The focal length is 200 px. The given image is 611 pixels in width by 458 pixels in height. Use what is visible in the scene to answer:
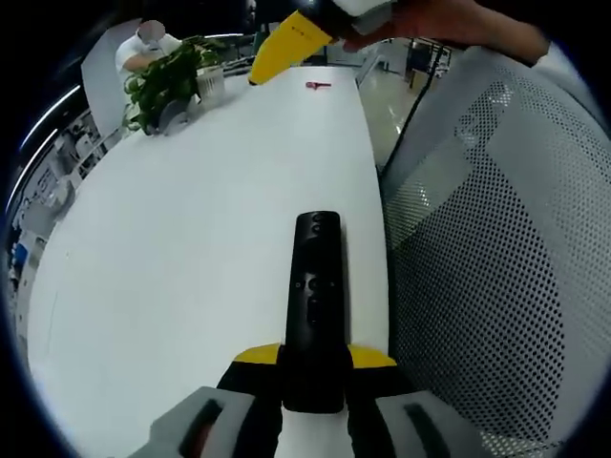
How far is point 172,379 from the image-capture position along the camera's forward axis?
0.101 metres

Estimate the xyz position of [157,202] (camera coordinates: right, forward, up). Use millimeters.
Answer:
(-221, 211, 58)

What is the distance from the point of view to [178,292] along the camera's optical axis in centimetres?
14.4

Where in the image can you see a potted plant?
(167,86)

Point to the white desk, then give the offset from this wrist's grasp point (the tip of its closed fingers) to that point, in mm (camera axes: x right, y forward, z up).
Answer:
[181,239], offset (-136, 51, 56)

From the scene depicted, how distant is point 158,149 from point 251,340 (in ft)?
1.546

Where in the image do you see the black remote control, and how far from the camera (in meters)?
(315, 296), 0.123 meters

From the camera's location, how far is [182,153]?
28.5 centimetres

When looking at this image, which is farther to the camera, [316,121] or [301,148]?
[316,121]

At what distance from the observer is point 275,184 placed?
0.213m

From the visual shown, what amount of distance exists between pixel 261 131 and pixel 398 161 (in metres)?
0.234

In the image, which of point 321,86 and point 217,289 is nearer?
point 217,289

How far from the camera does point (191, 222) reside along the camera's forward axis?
0.187 meters

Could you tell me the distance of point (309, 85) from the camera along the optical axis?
0.499 metres

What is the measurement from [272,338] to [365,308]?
0.225 feet

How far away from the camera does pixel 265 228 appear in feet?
0.588

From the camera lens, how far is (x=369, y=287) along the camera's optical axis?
0.146 meters

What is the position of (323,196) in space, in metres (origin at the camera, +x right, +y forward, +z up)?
(0.007, 0.201, 0.049)

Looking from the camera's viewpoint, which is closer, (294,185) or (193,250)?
(193,250)

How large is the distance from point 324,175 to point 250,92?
22.74 inches
